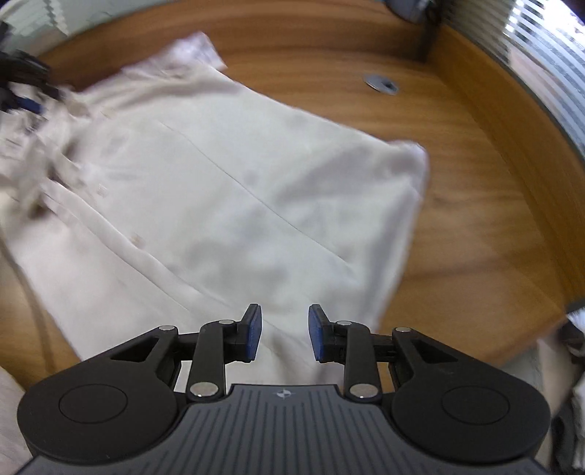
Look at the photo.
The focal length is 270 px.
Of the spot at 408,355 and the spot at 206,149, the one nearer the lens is the spot at 408,355.
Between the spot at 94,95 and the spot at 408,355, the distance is 604 mm.
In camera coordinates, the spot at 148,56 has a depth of 390 mm.
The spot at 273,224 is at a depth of 258 mm.
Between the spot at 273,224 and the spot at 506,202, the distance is 335 mm.
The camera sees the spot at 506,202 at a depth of 288 mm.
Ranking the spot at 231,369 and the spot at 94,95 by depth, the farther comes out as the spot at 94,95.
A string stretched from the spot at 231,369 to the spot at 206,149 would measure 248 mm.
